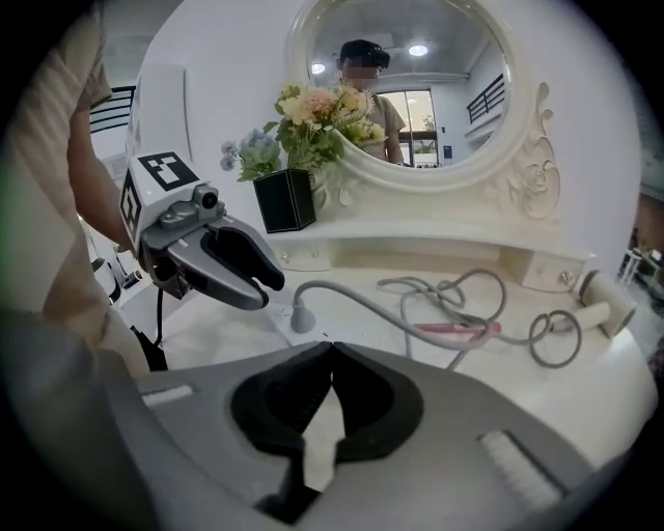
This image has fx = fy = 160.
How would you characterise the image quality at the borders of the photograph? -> The corners are darkened to black by a wide-angle, fisheye-like lens.
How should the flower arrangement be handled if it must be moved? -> Grip the dark pot, not the blooms.
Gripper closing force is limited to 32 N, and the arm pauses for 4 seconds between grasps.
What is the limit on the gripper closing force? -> 32 N
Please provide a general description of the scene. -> A white vanity table with an ornate oval mirror holds a dark pot of flowers, a corded appliance and a pink item. A person stands at the left, beside a second gripper bearing black-and-white markers, and a person wearing dark headgear is reflected in the mirror. The jaws of the camera's own gripper occupy the foreground.
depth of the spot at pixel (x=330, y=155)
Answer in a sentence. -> Its depth is about 25.2cm.
